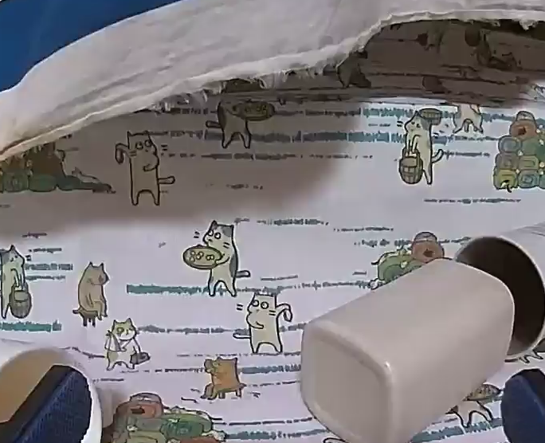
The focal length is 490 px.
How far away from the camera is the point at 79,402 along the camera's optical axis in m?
0.102

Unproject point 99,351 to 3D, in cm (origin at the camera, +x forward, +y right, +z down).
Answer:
(30.3, -11.5, 8.6)

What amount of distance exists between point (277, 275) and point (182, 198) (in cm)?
8.4

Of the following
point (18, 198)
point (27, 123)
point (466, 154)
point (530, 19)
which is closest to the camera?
point (27, 123)

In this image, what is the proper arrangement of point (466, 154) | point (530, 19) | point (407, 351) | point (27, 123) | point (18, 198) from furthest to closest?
1. point (466, 154)
2. point (18, 198)
3. point (530, 19)
4. point (27, 123)
5. point (407, 351)

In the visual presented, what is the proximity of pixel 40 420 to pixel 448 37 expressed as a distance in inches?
19.72

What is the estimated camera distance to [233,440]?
0.228m

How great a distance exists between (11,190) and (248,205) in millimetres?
172

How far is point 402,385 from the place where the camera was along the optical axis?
0.622ft

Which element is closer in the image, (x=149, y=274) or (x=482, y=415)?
(x=482, y=415)

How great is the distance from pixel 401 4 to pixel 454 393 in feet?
0.770

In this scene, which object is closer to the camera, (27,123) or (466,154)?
(27,123)

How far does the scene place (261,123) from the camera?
32.4cm

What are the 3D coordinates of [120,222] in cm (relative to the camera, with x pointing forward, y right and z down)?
(32.6, -10.5, 0.1)

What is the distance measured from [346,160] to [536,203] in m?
0.163

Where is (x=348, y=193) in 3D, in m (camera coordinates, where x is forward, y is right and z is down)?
(0.339, 0.053, -0.020)

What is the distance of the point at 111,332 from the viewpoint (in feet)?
1.030

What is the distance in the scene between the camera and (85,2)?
0.209 m

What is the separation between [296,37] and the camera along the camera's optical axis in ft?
0.719

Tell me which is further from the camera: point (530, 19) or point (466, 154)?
point (466, 154)

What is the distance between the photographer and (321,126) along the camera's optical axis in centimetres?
32.8

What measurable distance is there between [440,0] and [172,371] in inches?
11.40

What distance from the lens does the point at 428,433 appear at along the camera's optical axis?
0.225m
